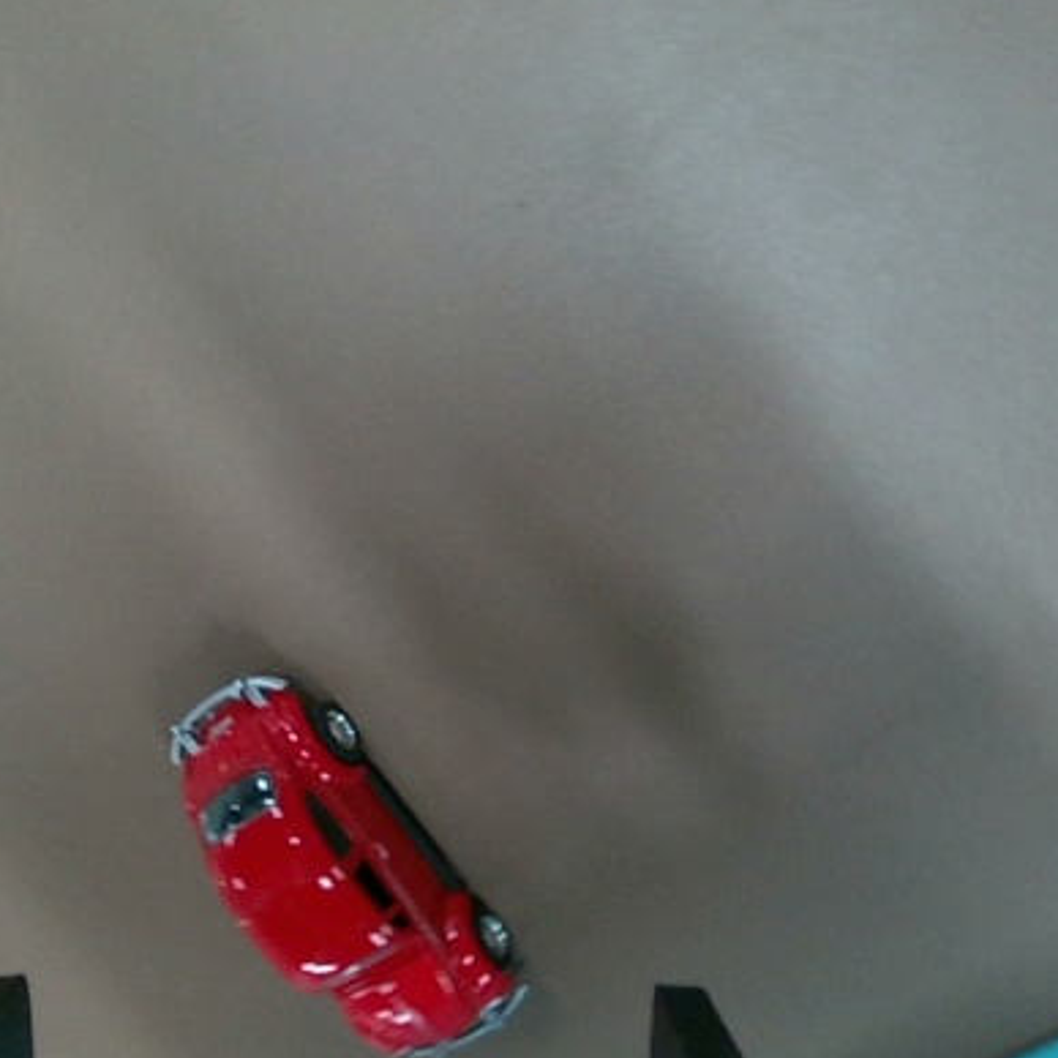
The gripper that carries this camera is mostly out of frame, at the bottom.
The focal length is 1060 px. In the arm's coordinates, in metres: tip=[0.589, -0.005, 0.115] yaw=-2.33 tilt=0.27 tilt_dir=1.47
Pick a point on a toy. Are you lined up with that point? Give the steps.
Toy: at (325, 868)
Where the gripper would land: (470, 735)
Offset right in the picture ~ -0.030 m
Offset up in the picture ~ -0.023 m
Picture right, in the arm's axes = (cos(yaw), sin(yaw)) = (cos(-2.33), sin(-2.33)) = (-0.688, -0.725)
Picture up, in the arm's axes = (-sin(yaw), cos(yaw)) = (0.725, -0.688)
Move = offset right * picture right + offset up * picture up = -0.030 * (-0.688, -0.725) + (-0.023) * (0.725, -0.688) = (0.004, 0.038) m
New position = tip + move = (0.589, -0.005) + (0.004, 0.038) = (0.593, 0.033) m
Length of the move = sqrt(0.004**2 + 0.038**2) = 0.038 m
Lined up (within 0.02 m)? 0.038 >= 0.02, so no
